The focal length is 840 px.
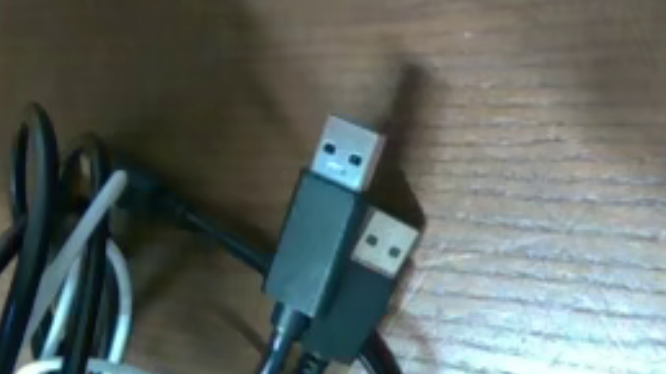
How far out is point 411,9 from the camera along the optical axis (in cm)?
17.7

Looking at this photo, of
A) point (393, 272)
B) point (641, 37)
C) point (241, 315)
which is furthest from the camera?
point (241, 315)

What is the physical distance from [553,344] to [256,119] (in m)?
0.085

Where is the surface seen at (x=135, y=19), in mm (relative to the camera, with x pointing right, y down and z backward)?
(-50, -42, -216)

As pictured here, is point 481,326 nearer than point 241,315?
Yes

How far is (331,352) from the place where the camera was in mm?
176

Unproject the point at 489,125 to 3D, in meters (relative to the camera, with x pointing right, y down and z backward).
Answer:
(0.032, -0.013, -0.169)

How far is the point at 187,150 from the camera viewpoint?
21.0 cm

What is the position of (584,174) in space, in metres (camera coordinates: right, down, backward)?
(0.049, -0.002, -0.160)

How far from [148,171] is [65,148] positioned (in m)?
0.030

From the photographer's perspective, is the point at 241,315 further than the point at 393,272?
Yes

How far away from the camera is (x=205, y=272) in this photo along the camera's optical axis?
0.209m

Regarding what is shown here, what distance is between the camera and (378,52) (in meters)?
0.181

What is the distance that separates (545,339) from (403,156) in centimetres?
4.8

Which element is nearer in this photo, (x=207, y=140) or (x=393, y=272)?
(x=393, y=272)

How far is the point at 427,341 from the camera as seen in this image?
0.588 ft

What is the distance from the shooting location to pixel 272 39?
0.641ft

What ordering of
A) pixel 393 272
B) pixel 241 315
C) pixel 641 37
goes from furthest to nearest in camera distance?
pixel 241 315, pixel 393 272, pixel 641 37

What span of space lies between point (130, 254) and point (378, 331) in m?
0.074

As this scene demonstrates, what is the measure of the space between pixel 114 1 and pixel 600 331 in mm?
144

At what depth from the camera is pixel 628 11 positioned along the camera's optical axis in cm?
15.4

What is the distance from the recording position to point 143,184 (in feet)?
0.704
